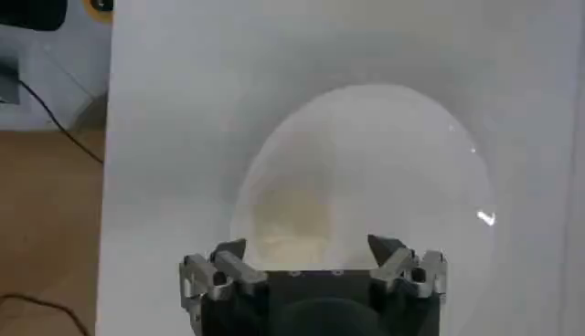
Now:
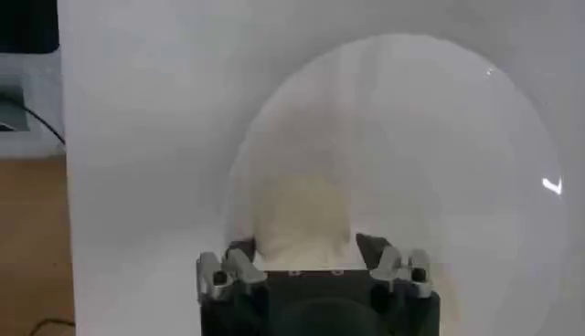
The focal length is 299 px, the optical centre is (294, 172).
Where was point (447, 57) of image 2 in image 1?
[419, 109]
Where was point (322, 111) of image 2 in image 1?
[318, 140]
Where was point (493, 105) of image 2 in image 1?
[449, 150]
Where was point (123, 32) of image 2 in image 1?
[164, 54]
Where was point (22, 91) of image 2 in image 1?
[18, 64]
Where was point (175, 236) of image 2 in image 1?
[188, 227]
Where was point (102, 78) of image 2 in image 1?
[142, 90]
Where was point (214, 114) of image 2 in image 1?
[231, 131]
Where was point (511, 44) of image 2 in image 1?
[470, 102]
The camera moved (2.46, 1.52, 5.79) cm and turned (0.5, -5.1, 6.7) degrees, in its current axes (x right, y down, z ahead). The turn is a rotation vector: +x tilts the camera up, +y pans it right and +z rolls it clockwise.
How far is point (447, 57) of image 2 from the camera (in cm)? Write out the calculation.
Match in image 1: (419, 109)
Lens distortion: small
With the camera's turn undone = (419, 109) rotated by (-0.5, 5.1, -6.7) degrees = (443, 93)
Disparity in y = 93 − 57 = 36 px
Pixels from centre = 93 − 172 = -79 px
Depth = (focal length × move down − pixels from centre × move ahead) ÷ disparity = (299 × 1.52 − (-79) × 5.79) ÷ 36 = (454.48 − (-457.41)) ÷ 36 = 911.89 ÷ 36 = 25.3 cm
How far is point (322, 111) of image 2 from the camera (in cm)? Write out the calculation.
Match in image 1: (318, 140)
Lens distortion: small
With the camera's turn undone = (318, 140) rotated by (-0.5, 5.1, -6.7) degrees = (341, 138)
Disparity in y = 138 − 111 = 27 px
Pixels from centre = 138 − 172 = -34 px
Depth = (focal length × move down − pixels from centre × move ahead) ÷ disparity = (299 × 1.52 − (-34) × 5.79) ÷ 27 = (454.48 − (-196.86)) ÷ 27 = 651.34 ÷ 27 = 24.1 cm
